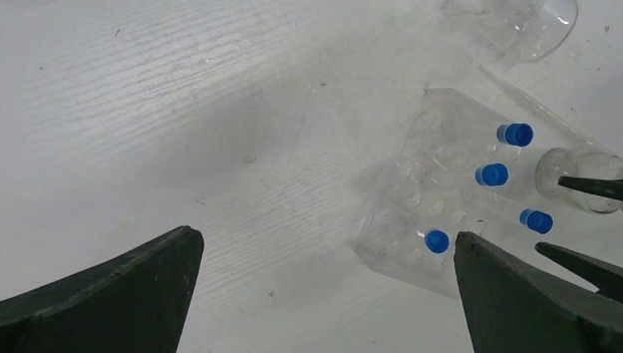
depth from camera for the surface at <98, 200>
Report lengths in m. Looks like 0.280 meters.
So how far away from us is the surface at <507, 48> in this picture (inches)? Roughly 12.6 inches from the viewpoint.
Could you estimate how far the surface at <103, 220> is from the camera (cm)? It's roughly 28.2 centimeters from the lens.
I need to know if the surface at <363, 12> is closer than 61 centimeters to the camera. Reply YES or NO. YES
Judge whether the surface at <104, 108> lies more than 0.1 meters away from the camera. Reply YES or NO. YES
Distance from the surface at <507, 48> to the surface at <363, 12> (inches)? roughly 4.6 inches
